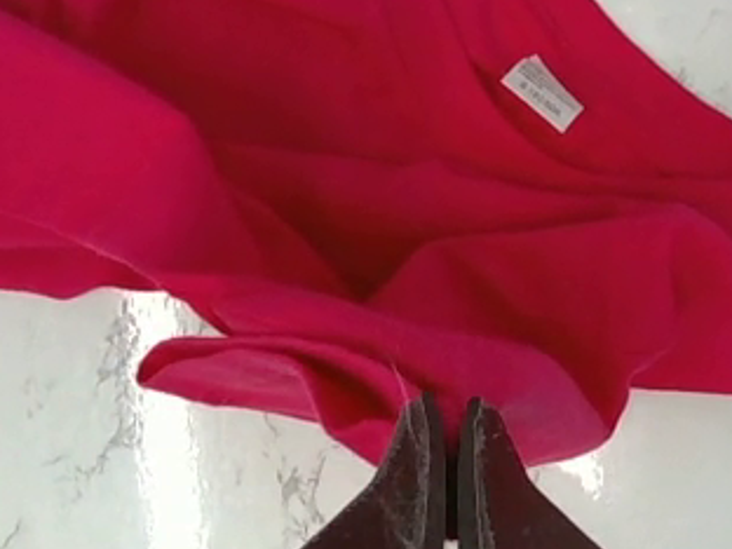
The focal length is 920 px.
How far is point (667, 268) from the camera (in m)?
0.29
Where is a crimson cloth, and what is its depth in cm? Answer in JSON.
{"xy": [92, 10], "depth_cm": 29.3}
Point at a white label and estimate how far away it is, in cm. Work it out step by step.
Position in the image: (531, 80)
Opposite edges: (515, 67), (575, 116)
Size in pixels = sqrt((575 - 515)**2 + (116 - 67)**2) = 77 px
Real size ~ 2.5 cm
Distance = focal length * real size / size in pixels = 920 * 2.5 / 77 = 29.9 cm
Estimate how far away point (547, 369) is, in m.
0.28
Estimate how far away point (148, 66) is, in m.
0.30
